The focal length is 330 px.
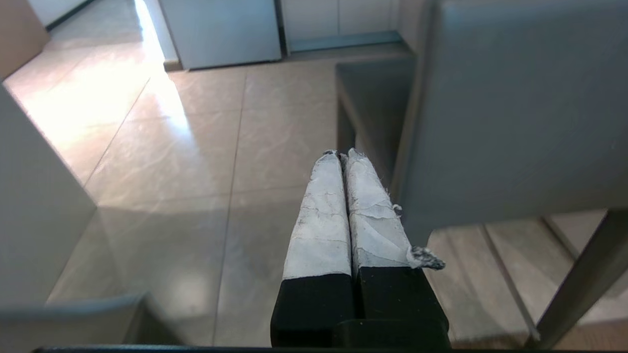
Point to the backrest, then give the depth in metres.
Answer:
[517, 106], 0.297 metres

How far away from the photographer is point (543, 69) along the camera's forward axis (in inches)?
10.82

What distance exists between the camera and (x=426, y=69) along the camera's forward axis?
27.5cm

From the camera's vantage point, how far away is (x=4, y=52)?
217.9 centimetres

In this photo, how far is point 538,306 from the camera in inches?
34.61

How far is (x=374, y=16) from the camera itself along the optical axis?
2047mm

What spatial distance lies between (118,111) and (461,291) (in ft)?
6.255

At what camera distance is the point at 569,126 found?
0.317 metres

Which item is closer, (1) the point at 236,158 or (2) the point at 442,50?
(2) the point at 442,50

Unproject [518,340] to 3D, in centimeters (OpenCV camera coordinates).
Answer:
(52.5, 42.1, 81.9)

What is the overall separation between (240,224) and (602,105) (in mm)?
1029

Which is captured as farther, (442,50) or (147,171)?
(147,171)

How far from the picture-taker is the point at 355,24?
2068 millimetres

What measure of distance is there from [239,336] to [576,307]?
756 millimetres

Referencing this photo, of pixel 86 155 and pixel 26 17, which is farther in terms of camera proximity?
pixel 26 17

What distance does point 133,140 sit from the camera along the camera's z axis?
1589 millimetres

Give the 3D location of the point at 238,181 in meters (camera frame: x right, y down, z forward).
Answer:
(-0.307, 0.020, 1.323)

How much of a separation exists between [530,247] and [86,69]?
2815 millimetres
